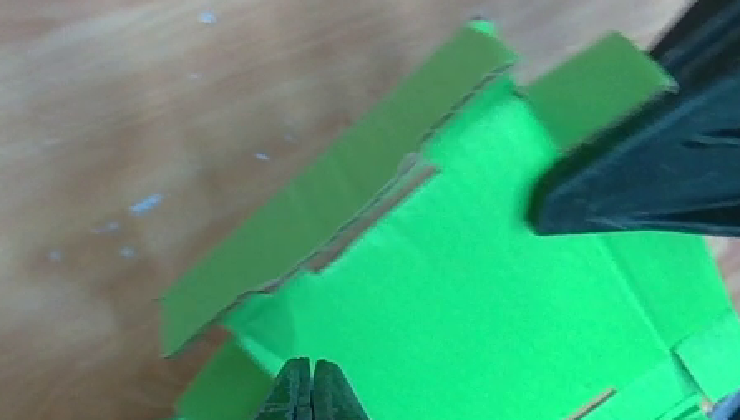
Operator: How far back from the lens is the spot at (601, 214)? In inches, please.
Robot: about 6.6 inches
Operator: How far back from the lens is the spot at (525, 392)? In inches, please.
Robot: about 7.6 inches
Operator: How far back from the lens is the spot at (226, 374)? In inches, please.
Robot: about 6.0 inches
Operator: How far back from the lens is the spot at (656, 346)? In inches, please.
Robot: about 7.9 inches
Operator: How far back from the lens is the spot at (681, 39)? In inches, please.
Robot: about 6.4 inches
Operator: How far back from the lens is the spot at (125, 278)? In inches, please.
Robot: about 7.2 inches
